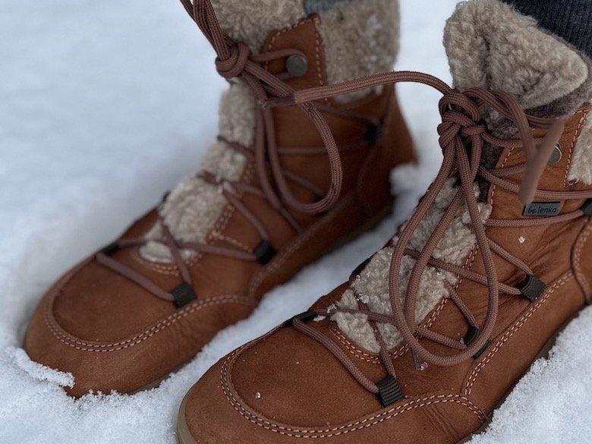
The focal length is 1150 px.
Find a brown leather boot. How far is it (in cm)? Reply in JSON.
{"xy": [439, 281], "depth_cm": 51.5}
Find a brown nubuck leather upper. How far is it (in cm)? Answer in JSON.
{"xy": [250, 234], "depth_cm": 59.8}
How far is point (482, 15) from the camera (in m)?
0.485
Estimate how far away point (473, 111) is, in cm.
49.4
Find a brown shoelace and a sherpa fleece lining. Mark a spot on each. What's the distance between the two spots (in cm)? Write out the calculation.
Brown shoelace: pixel (464, 171), depth ≈ 50.3 cm
Sherpa fleece lining: pixel (538, 90), depth ≈ 47.7 cm
Offset in the image plane ≈ 4.3 cm
Depth offset = 50.3 - 47.7 = 2.6 cm
Straight-line distance = √(offset in the image plane² + depth offset²) = √(4.3² + 2.6²) = 5.0 cm
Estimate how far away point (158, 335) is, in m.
0.561
